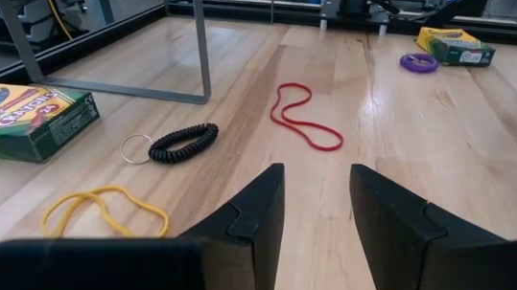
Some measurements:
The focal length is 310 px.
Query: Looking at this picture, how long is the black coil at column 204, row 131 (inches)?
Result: 2.2 in
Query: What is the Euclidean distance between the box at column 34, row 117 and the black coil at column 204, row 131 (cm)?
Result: 13.3 cm
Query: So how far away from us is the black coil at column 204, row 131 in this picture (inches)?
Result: 10.9 in
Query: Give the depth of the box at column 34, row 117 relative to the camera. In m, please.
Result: 0.247 m
